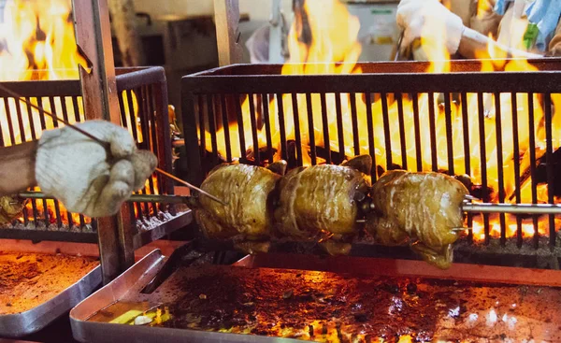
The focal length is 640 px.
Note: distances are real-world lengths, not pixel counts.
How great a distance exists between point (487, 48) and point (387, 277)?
10.7 ft

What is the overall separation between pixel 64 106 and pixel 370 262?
1.57 meters

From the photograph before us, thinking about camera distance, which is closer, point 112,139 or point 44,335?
point 112,139

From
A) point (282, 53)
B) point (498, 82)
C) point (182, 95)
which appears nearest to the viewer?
point (498, 82)

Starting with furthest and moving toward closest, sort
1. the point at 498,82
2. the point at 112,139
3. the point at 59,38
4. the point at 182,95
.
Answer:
the point at 59,38 > the point at 182,95 > the point at 498,82 > the point at 112,139

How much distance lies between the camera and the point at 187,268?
118 inches

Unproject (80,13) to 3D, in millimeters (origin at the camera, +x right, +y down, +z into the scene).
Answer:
(-805, -637, 2584)

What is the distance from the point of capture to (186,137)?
2.86 m

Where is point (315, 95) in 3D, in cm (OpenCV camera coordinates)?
(18, -39, 328)

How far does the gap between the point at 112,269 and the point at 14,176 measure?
0.85 m

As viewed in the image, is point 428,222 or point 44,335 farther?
point 44,335

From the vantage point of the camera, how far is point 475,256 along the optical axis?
2.60m

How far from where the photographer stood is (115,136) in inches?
76.5

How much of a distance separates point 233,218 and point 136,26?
5335 millimetres

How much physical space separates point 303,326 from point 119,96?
139cm

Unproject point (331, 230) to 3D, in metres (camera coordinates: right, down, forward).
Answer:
(0.19, 0.22, 2.41)

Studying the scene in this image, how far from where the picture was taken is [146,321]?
250cm

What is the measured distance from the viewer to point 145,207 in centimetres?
325

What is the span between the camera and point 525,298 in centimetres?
248

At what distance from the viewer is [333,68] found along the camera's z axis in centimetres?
317

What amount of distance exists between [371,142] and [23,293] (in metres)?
1.68

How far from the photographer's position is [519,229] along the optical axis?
2.54 meters
